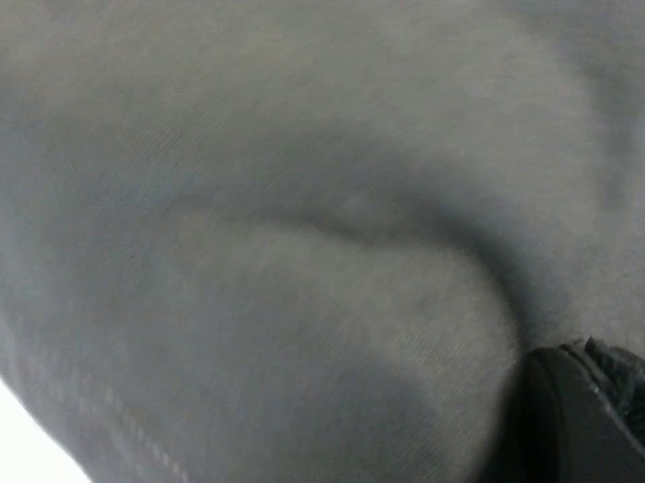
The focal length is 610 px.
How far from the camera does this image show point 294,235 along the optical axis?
0.12 m

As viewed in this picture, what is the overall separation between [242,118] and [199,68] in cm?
1.5

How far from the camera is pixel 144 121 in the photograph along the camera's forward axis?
12.8 cm

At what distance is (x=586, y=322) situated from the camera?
119 mm

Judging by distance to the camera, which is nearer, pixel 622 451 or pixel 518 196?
pixel 622 451

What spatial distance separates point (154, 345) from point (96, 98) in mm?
53

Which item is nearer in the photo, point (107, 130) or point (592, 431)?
point (592, 431)

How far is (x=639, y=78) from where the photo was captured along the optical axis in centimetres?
12.2

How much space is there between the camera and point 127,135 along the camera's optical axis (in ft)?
0.42

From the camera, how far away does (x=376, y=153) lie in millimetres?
123

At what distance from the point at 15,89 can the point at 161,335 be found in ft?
0.20

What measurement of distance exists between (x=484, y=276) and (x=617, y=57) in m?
0.05

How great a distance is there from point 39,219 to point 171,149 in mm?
31

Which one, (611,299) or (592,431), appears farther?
(611,299)

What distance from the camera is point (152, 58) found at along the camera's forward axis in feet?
0.43

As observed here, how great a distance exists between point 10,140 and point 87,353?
48 millimetres

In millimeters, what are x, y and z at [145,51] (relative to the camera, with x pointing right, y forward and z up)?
(-38, 132, 41)

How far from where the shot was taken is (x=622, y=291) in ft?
0.39

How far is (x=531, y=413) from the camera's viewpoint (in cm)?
10.6

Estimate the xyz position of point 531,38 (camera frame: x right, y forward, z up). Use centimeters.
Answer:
(4.4, 12.6, 4.2)

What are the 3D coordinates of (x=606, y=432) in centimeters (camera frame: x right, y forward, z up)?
(4.2, 8.8, -2.8)
